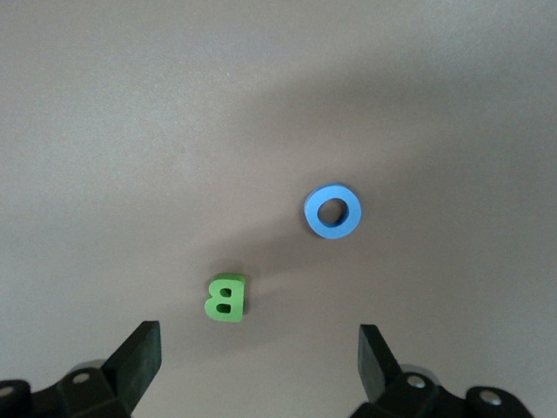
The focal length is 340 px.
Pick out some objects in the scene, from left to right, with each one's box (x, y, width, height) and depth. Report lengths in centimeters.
1. green letter B: [205, 273, 40, 49], 21.9 cm
2. blue ring: [305, 183, 57, 56], 20.0 cm

